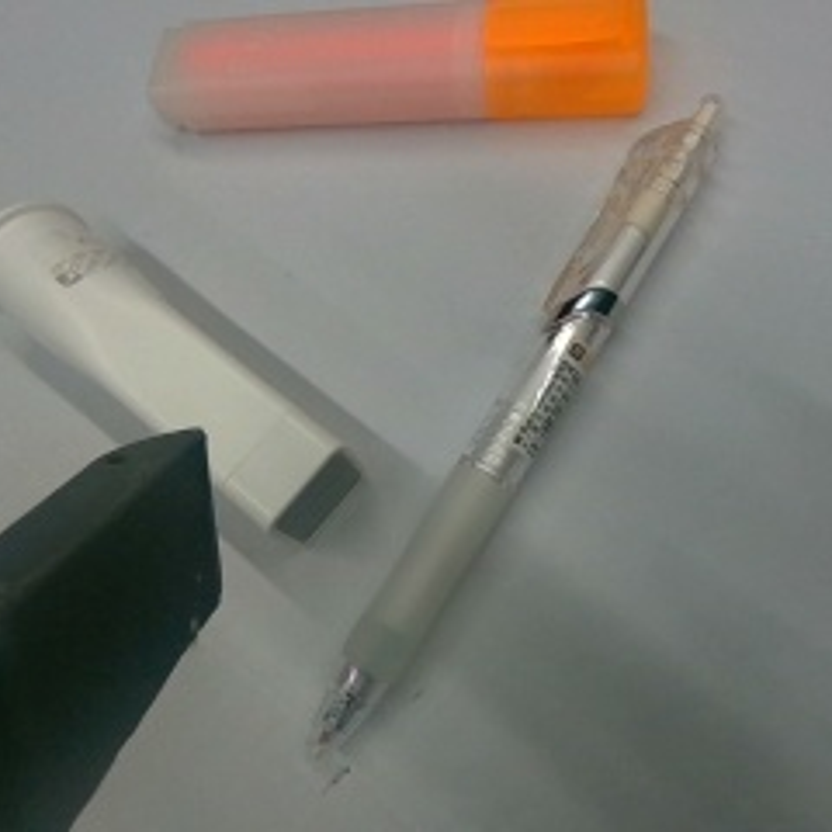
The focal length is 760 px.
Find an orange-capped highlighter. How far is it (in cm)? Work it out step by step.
Pixel: (497, 60)
Edge pixels: (153, 74), (645, 54)
Size in pixels = sqrt((645 - 153)^2 + (74 - 54)^2) = 492 px
Actual size ≈ 11.3 cm
Distance from the camera = focal length * actual size / size in pixels = 760 * 11.3 / 492 = 17.5 cm
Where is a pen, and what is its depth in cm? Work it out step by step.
Pixel: (656, 182)
Edge pixels: (324, 754), (705, 97)
Size in pixels = sqrt((705 - 324)^2 + (754 - 97)^2) = 759 px
Actual size ≈ 15.5 cm
Distance from the camera = focal length * actual size / size in pixels = 760 * 15.5 / 759 = 15.5 cm
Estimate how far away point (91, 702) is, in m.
0.069
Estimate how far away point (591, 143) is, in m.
0.168
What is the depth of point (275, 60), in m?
0.170
